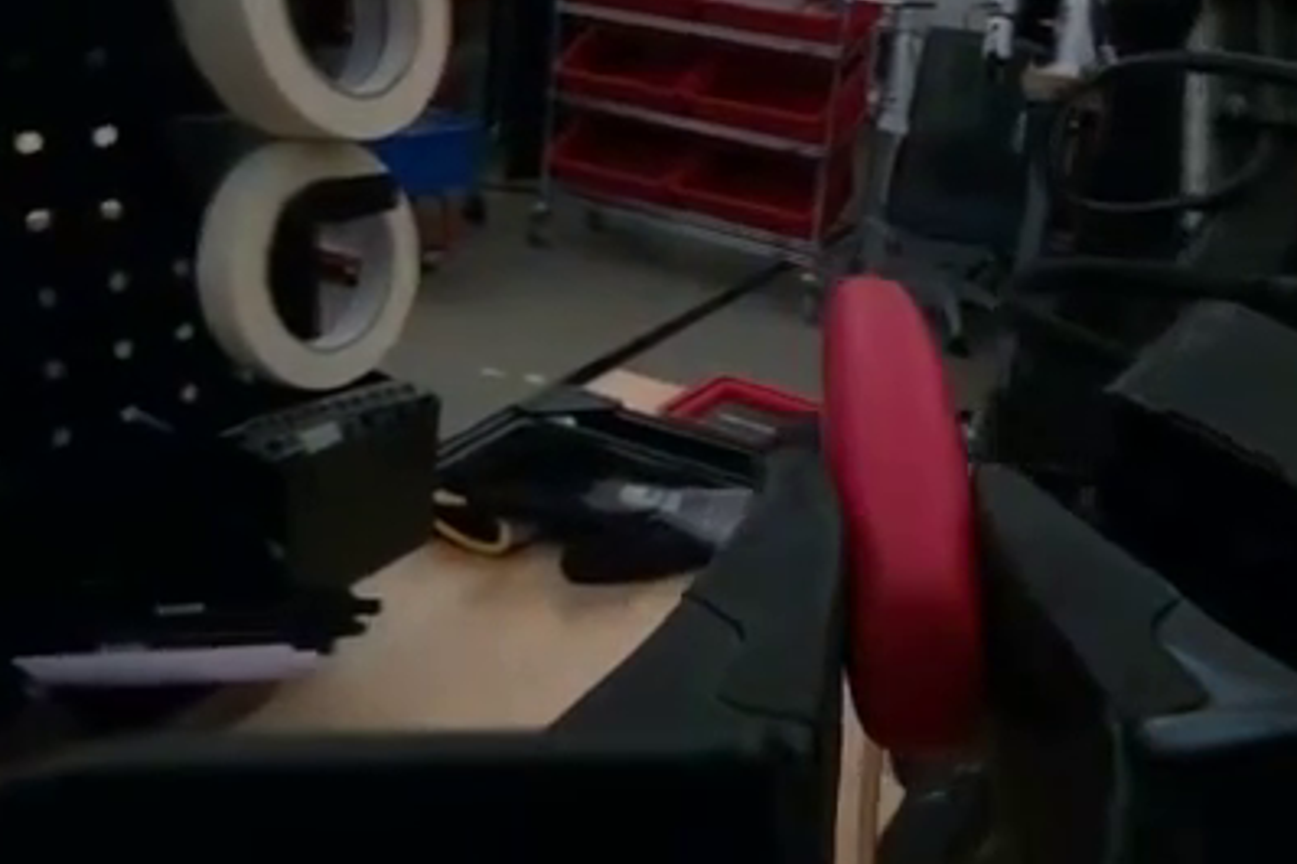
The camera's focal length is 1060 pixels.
breadth of the red handle: 1.1 centimeters
measured depth of the red handle: 9.9 centimeters
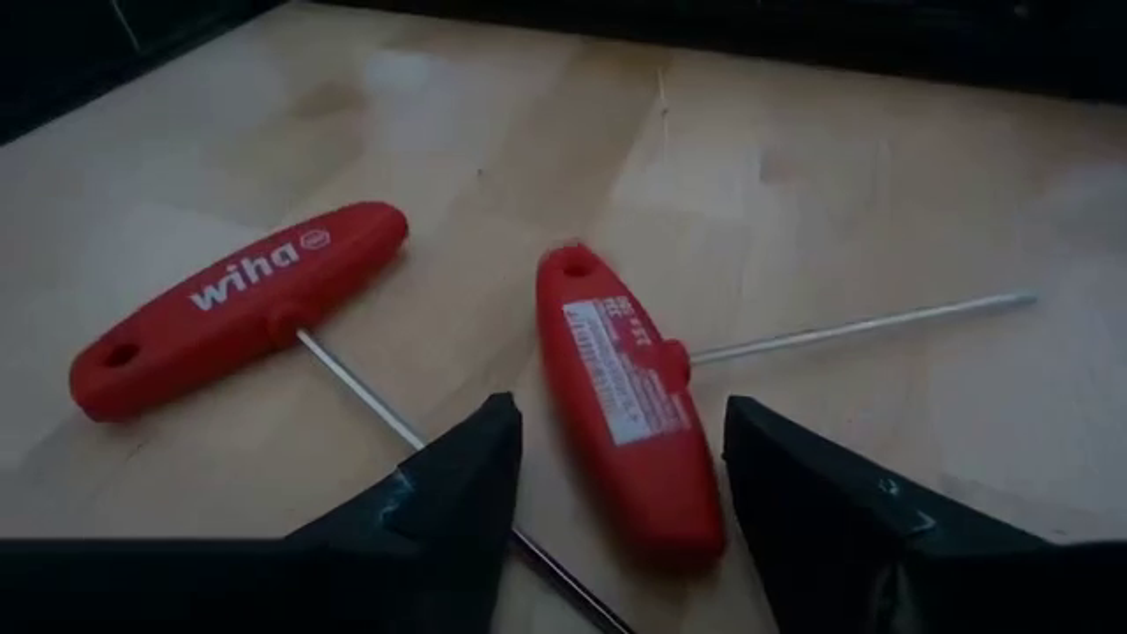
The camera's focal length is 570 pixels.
measured depth of the thin metal shaft at (x=541, y=562): 9.9 centimeters
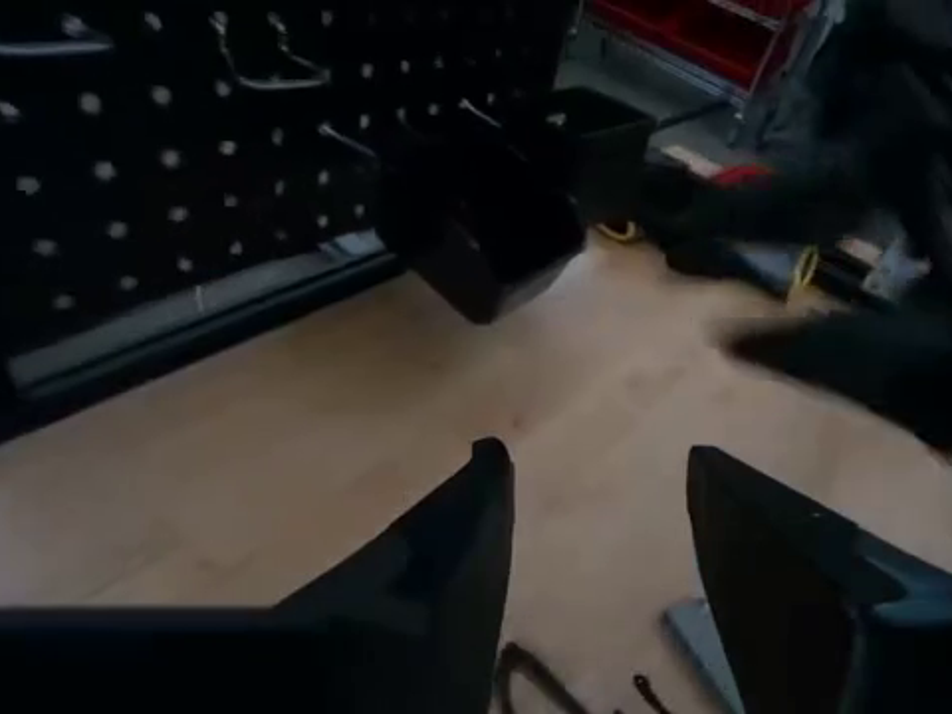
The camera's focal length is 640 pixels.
measured depth of the small black bin at (x=478, y=225): 37.1 centimeters
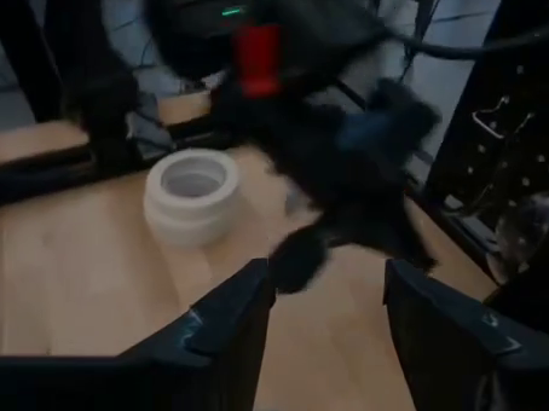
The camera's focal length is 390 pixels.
measured depth of the white tape roll: 52.0 centimeters
